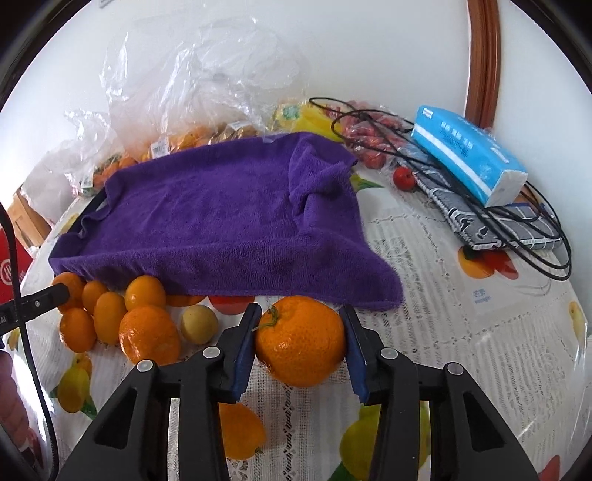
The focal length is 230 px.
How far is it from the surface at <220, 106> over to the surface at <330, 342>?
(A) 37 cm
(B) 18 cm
(A)
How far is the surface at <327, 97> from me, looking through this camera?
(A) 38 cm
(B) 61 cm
(A)
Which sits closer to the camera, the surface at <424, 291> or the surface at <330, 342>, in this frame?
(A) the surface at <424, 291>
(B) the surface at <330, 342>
(B)
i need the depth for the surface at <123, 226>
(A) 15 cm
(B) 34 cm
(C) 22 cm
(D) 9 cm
(C)
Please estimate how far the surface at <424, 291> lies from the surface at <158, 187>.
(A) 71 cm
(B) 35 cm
(B)
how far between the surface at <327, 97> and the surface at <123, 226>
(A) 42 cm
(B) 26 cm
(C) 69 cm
(A)
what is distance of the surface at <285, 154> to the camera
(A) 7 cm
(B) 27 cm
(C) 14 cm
(B)
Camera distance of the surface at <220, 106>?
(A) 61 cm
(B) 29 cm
(B)
